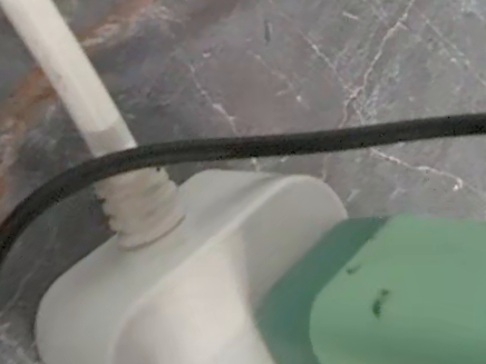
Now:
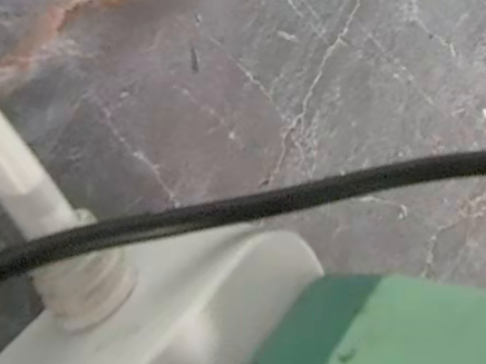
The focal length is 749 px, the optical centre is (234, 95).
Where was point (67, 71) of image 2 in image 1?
[160, 32]
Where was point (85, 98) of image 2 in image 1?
[174, 55]
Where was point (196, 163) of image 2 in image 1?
[267, 119]
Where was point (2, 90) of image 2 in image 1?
[107, 43]
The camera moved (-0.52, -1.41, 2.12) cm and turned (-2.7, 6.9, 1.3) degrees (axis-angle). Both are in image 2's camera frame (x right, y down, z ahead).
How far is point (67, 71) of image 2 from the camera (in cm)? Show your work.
Match in image 1: (160, 32)
Lens distortion: small
Without the rotation = (160, 32) rotated by (2.7, -6.9, -1.3) degrees = (65, -3)
Shift in y = -3 - 71 = -74 px
Pixels from centre = -3 - 95 = -98 px
Depth = (focal length × move down - pixels from centre × move ahead) / shift = (749 × (-1.41) - (-98) × 2.12) / (-74) = (-1056.09 - (-207.76)) / (-74) = -848.33 / (-74) = 11.5 cm
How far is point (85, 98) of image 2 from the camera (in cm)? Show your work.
Match in image 1: (174, 55)
Lens distortion: small
Without the rotation = (174, 55) rotated by (2.7, -6.9, -1.3) degrees = (80, 21)
Shift in y = 21 - 98 = -77 px
Pixels from centre = 21 - 95 = -74 px
Depth = (focal length × move down - pixels from centre × move ahead) / shift = (749 × (-1.41) - (-74) × 2.12) / (-77) = (-1056.09 - (-156.88)) / (-77) = -899.21 / (-77) = 11.7 cm
